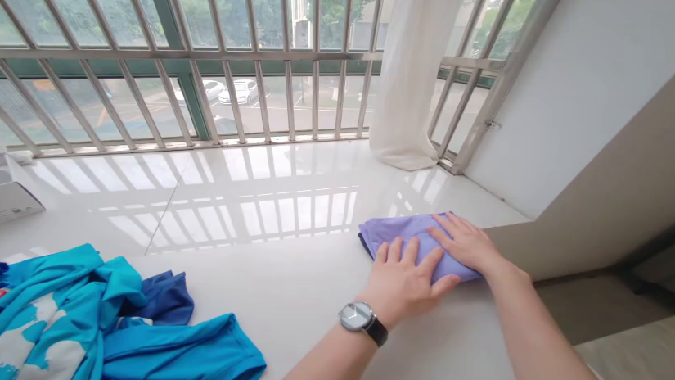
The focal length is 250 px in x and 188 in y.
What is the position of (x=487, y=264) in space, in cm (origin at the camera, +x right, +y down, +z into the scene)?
(21.6, 14.0, 39.5)

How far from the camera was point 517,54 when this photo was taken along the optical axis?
59.6 cm

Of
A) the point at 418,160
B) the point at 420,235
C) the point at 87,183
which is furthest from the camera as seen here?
the point at 87,183

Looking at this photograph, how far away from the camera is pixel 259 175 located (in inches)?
47.05

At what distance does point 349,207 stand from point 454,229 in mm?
1042

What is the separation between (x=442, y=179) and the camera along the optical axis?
944mm

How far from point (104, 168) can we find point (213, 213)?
1.835 feet

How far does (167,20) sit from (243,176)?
776 millimetres

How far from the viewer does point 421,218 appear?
520mm

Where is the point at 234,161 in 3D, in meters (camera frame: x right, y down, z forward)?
(-0.463, -0.166, 1.098)

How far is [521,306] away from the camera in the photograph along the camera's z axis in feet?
1.12

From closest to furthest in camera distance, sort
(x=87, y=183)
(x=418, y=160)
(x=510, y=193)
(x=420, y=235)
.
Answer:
(x=420, y=235) < (x=510, y=193) < (x=418, y=160) < (x=87, y=183)

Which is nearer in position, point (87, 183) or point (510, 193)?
point (510, 193)

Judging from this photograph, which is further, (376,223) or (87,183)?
(87,183)

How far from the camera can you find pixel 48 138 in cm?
82.2

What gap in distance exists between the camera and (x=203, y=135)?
1017mm

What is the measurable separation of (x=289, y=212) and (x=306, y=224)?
182 mm

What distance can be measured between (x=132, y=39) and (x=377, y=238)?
3.381 feet

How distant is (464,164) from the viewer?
2.793 feet

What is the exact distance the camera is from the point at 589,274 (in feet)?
3.88

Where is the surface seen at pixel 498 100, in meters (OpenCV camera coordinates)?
(0.431, -0.318, 0.679)

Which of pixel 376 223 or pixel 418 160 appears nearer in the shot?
pixel 376 223

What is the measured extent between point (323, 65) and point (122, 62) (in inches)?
25.37
